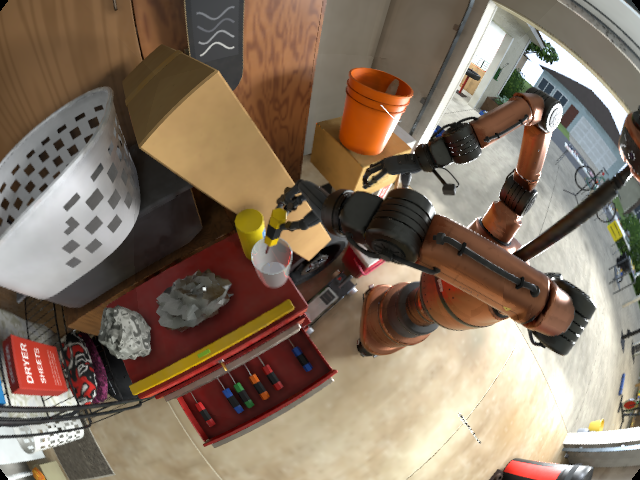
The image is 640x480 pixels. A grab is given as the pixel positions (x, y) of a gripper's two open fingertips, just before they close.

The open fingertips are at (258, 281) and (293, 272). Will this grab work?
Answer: Yes

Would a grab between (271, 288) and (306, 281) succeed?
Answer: No

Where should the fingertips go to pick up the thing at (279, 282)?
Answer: [[255, 278], [292, 273]]

